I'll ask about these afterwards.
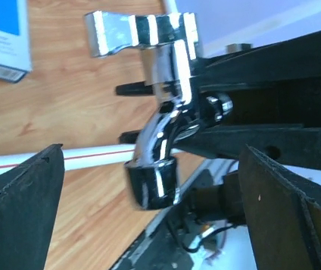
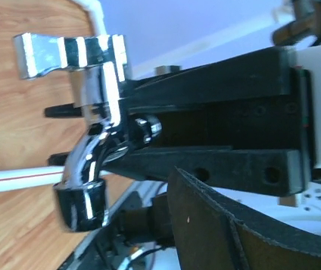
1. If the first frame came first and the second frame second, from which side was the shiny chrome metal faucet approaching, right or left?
right
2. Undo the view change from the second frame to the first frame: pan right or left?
right
